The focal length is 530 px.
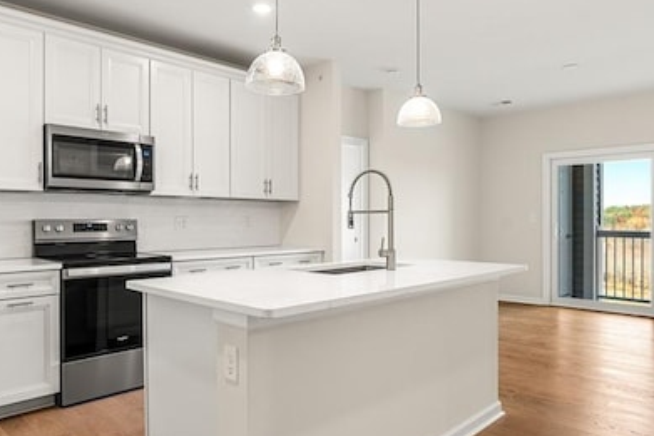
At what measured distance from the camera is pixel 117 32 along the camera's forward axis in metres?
4.17

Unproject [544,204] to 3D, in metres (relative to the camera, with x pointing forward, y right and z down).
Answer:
(7.22, 2.94, -0.18)

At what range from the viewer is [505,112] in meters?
7.58

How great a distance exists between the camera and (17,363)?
3080mm

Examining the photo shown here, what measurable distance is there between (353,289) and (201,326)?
1.98 feet

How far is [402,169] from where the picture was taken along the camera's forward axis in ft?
21.4

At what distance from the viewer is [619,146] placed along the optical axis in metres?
6.56

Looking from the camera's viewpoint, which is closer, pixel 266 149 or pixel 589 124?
pixel 266 149

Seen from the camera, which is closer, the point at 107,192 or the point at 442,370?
the point at 442,370

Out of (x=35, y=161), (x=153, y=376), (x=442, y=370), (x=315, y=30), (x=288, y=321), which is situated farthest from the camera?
(x=315, y=30)

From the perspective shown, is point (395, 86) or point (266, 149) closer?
point (266, 149)

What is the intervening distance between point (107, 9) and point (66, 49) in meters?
0.44

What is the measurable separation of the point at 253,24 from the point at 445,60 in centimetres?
199

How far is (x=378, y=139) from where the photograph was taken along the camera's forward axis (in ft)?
20.5

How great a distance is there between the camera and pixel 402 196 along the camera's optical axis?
6490 millimetres

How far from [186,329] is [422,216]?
5.11 metres

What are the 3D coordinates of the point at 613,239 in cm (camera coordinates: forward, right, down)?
(678, 362, 28)

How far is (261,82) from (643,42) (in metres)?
3.80

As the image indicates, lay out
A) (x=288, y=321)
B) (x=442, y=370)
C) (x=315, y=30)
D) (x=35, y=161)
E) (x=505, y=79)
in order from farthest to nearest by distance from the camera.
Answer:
(x=505, y=79) > (x=315, y=30) > (x=35, y=161) > (x=442, y=370) > (x=288, y=321)

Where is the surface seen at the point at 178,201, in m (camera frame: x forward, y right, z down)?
(4.57, -1.31, -0.14)

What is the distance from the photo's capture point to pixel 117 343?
11.6ft

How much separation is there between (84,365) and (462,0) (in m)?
3.54

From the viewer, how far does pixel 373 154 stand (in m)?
6.29
